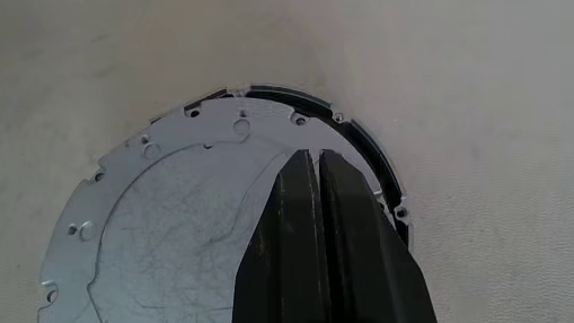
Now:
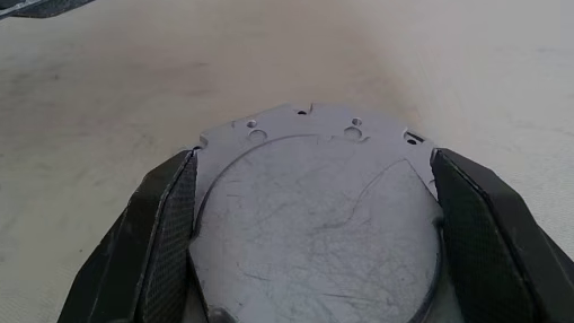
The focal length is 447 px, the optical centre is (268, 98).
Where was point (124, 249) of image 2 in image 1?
on the gripper
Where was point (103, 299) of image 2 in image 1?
on the gripper
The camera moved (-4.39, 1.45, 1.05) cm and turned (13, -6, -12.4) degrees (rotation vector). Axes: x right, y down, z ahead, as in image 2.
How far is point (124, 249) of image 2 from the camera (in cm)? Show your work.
Same point in image 1: it moves with the camera, so can't triangulate
Depth by eye ≈ 7.0 cm
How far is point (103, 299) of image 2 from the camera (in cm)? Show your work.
Same point in image 1: it moves with the camera, so can't triangulate
Depth by eye ≈ 6.3 cm
